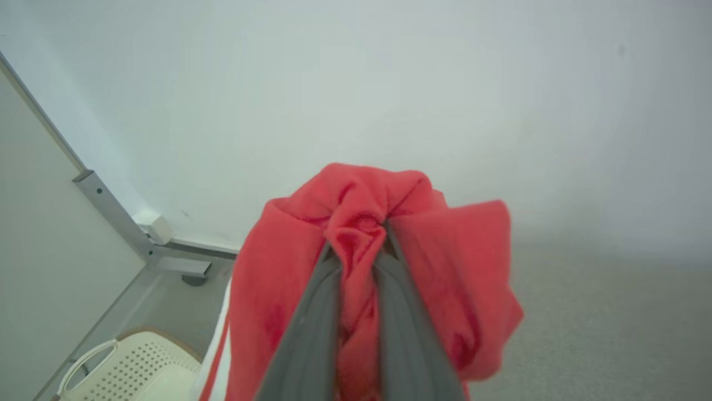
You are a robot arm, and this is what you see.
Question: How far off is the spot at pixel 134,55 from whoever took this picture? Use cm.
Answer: 47.4 centimetres

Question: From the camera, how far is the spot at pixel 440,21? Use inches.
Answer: 13.6 inches

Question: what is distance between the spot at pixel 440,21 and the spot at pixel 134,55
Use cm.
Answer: 53.5 centimetres

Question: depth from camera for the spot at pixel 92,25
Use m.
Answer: 0.453 metres

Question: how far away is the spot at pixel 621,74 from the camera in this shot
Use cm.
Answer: 32.9 centimetres

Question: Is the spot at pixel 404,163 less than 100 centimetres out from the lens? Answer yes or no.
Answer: yes

